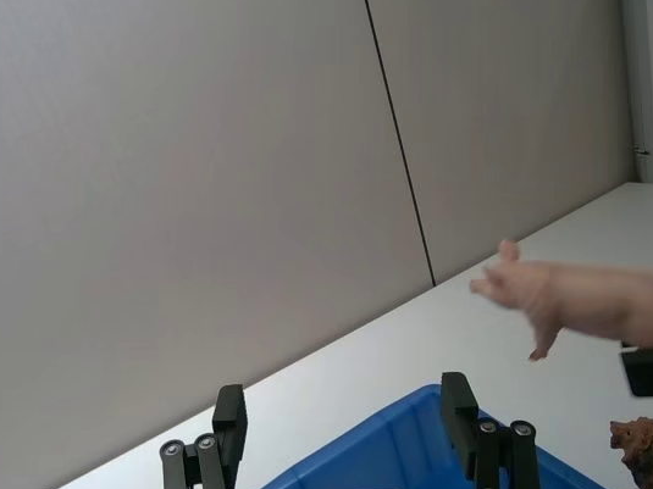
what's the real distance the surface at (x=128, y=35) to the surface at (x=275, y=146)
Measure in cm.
Around 17.9 cm.
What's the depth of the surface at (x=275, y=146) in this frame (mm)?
Around 528 mm.
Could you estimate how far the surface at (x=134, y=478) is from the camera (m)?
Around 0.459 m.
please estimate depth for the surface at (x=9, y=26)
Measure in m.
Around 0.401 m.
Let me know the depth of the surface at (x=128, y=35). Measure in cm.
Around 44.4 cm.
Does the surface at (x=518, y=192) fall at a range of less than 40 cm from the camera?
No.
